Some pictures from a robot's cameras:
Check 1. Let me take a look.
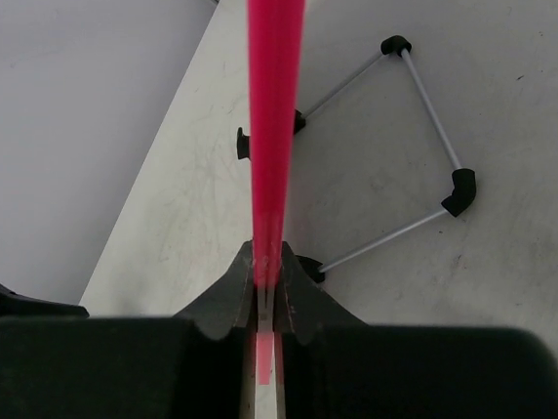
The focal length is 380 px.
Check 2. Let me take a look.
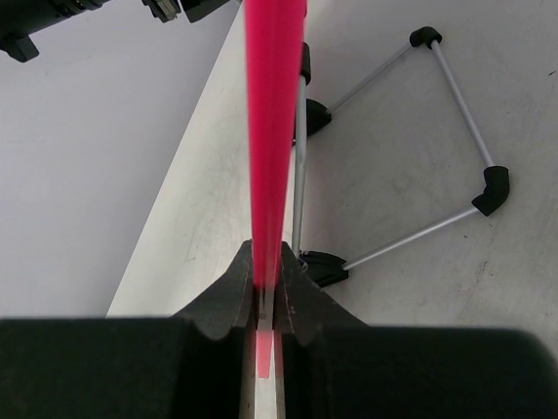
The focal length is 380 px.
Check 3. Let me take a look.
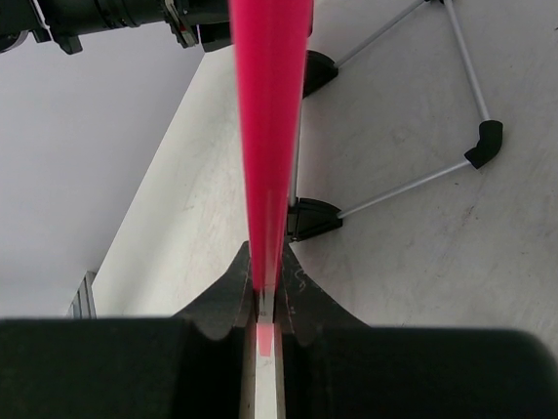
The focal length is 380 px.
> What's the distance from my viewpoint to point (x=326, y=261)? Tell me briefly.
Point (x=326, y=261) has a depth from the camera of 26.4 centimeters.
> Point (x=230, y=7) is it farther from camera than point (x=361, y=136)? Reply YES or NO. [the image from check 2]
YES
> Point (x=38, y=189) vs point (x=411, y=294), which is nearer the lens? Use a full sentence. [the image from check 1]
Between point (x=38, y=189) and point (x=411, y=294), the lens is nearest to point (x=411, y=294).
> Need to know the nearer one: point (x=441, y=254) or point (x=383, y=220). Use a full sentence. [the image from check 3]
For point (x=441, y=254) versus point (x=383, y=220), closer to the camera is point (x=441, y=254).
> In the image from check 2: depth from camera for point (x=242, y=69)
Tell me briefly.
The camera sees point (x=242, y=69) at a depth of 56.6 centimeters.
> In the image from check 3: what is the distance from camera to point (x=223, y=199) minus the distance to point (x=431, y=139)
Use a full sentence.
From the viewpoint, point (x=223, y=199) is farther than point (x=431, y=139) by approximately 18.4 centimeters.
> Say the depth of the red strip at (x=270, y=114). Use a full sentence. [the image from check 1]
As far as I can tell, the red strip at (x=270, y=114) is 5.8 centimeters from the camera.
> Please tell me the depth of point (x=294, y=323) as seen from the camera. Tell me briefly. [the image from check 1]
The z-distance from the camera to point (x=294, y=323) is 7.7 centimeters.
